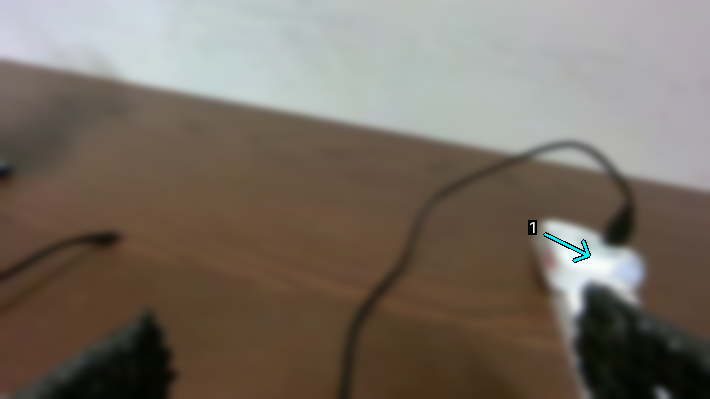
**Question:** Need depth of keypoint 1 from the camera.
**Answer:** 31.5 cm.

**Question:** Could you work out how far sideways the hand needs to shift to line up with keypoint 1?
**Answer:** 17.3 cm right.

